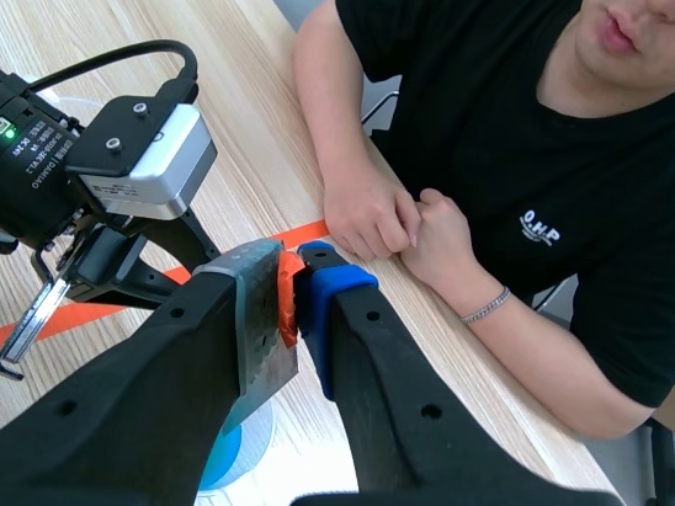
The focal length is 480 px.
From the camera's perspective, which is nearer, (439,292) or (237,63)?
(439,292)

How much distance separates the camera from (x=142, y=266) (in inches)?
9.78

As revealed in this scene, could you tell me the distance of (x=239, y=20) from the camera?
659 millimetres

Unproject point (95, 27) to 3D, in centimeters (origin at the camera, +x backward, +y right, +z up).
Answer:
(-53.3, -27.2, 25.4)

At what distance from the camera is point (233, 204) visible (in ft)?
1.65

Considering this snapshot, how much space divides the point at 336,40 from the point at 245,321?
1.913 ft

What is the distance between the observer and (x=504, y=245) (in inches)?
24.37

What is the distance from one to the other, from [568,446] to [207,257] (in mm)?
496

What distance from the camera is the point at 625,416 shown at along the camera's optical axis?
1.758 ft

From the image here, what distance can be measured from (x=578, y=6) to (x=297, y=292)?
0.54 m

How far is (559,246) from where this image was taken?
579 mm

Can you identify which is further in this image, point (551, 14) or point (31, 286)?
point (551, 14)

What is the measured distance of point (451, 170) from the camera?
0.63 meters

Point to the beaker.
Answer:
(232, 449)

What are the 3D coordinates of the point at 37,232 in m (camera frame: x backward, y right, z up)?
(-0.220, -0.138, 0.010)

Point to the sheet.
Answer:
[258,339]

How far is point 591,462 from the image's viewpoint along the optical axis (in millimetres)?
564

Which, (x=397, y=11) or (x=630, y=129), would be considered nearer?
(x=630, y=129)

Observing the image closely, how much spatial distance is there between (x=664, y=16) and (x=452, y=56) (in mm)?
255
